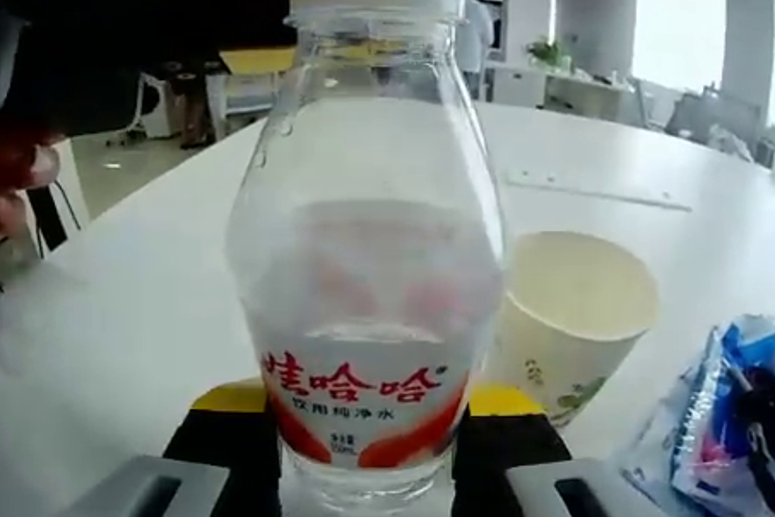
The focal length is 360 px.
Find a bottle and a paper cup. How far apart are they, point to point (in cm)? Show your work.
Bottle: pixel (365, 243), depth ≈ 5.6 cm
Paper cup: pixel (580, 302), depth ≈ 14.2 cm
Offset across the image ≈ 10.5 cm
Depth offset = 14.2 - 5.6 = 8.6 cm
Total distance = √(offset across the image² + depth offset²) = √(10.5² + 8.6²) = 13.6 cm
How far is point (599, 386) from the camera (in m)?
0.106
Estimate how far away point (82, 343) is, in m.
0.176
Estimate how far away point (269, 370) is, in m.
0.071
